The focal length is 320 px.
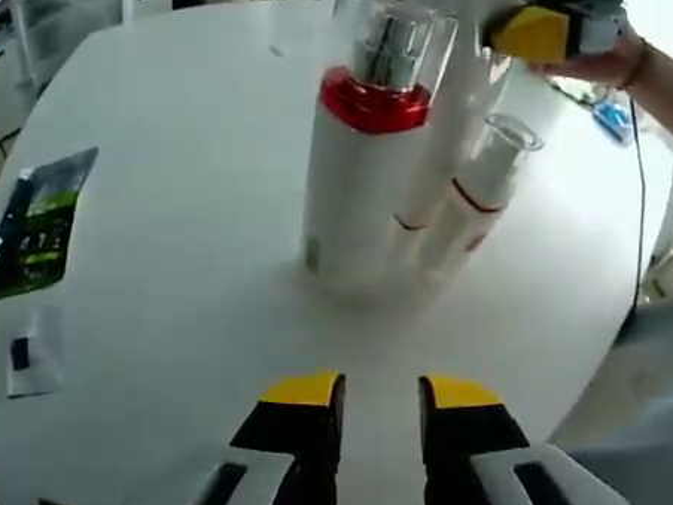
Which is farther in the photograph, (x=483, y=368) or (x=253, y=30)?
(x=253, y=30)

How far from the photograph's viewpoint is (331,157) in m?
0.127

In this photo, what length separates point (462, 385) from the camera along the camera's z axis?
93mm

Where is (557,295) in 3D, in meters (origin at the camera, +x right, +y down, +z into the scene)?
(0.186, 0.040, 0.219)

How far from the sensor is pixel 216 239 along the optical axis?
210 millimetres

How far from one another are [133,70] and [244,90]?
9.25 inches

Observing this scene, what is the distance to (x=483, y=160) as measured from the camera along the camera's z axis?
0.445 feet

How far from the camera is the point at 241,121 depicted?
0.299m

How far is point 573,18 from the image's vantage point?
85mm

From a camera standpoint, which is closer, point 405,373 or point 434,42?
point 434,42

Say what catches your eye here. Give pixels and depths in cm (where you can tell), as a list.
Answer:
- table (185, 325): 17.0 cm
- card (40, 224)

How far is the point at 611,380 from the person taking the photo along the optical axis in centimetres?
17.1

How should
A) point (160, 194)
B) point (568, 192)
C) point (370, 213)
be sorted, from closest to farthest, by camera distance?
point (370, 213), point (160, 194), point (568, 192)

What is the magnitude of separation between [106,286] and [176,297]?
0.057 metres

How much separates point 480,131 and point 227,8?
2.966 ft

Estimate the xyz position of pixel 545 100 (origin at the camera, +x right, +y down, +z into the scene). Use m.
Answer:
(0.487, -0.357, 0.562)

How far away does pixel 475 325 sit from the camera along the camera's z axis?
0.196m

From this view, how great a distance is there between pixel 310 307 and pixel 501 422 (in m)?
0.136
